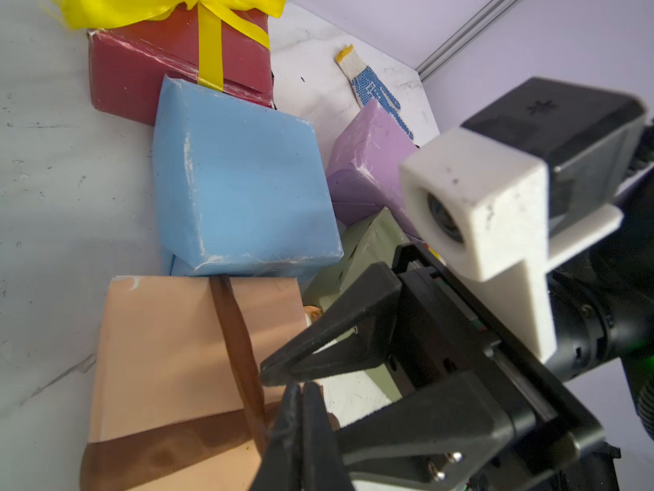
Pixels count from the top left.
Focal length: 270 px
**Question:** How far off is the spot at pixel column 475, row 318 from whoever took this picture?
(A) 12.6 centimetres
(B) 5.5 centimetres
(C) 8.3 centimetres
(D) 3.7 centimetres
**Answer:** A

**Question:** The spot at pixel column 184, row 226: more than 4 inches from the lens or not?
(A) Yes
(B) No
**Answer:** A

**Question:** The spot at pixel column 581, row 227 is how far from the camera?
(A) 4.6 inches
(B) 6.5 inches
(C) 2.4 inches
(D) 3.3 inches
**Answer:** D

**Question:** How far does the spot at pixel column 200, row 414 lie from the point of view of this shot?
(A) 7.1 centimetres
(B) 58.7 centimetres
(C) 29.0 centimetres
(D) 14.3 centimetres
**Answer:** D

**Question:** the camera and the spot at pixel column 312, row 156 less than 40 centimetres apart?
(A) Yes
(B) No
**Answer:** A

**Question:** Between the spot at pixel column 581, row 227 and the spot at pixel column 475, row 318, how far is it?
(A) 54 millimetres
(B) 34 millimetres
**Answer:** A

